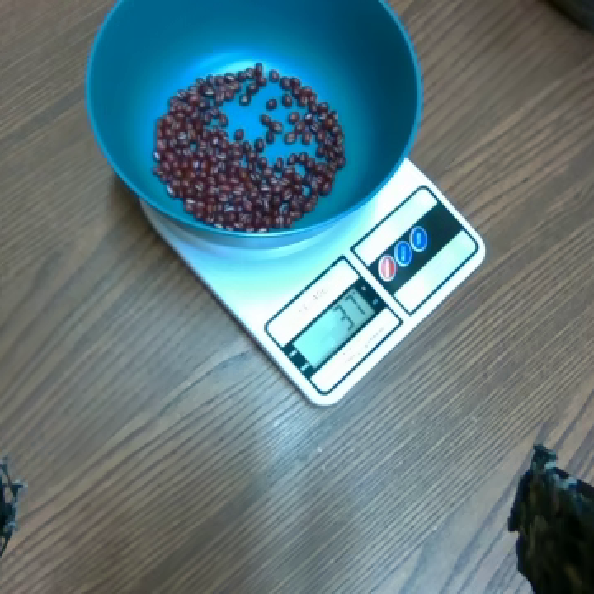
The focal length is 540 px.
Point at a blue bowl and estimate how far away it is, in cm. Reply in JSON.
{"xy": [334, 42], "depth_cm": 31.2}
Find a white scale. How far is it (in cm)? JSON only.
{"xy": [329, 296], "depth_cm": 32.3}
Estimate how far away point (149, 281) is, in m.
0.342
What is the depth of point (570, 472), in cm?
32.4
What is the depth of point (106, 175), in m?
0.360
